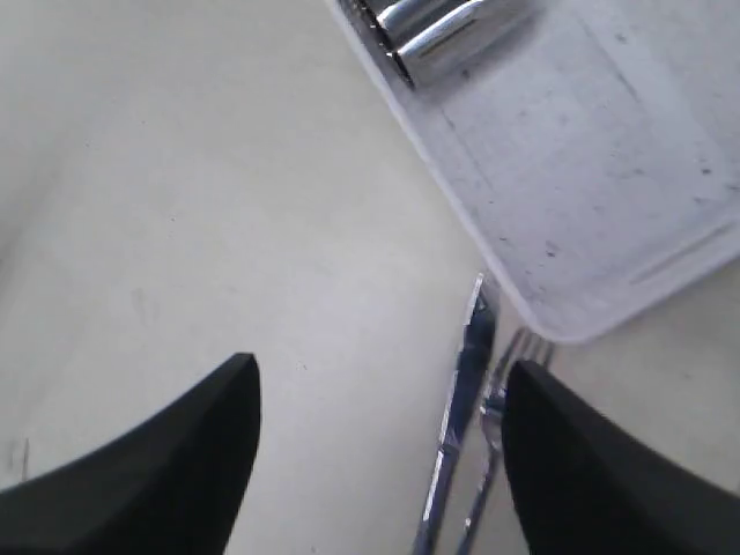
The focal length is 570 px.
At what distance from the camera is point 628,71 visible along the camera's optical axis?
1.038 feet

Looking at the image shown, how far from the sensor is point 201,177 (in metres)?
0.36

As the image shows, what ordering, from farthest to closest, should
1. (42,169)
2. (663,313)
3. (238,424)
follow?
(42,169)
(663,313)
(238,424)

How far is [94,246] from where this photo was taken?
1.199ft

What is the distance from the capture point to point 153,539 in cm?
6.6

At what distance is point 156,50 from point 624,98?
285mm

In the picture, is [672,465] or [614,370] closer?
[672,465]

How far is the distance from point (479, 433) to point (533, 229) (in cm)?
11.7

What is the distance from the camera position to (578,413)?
94 mm

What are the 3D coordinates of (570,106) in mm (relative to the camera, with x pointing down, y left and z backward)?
(-83, -113, -320)

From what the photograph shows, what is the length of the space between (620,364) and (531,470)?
231mm

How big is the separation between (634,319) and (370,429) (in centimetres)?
15.7

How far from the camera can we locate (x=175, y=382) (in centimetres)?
35.0

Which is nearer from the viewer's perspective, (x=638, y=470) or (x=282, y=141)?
(x=638, y=470)

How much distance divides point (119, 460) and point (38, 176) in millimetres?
362

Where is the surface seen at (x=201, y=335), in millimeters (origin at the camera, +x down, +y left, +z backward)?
(49, 102, -349)

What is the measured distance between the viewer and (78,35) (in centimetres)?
37.9

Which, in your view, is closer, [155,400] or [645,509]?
[645,509]

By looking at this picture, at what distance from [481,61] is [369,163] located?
0.09 m

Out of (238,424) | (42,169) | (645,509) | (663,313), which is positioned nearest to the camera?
(645,509)

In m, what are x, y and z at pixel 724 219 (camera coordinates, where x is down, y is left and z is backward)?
(-0.019, -0.187, -0.302)

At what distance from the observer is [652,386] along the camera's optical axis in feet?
0.99

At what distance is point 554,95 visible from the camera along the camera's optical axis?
1.057ft
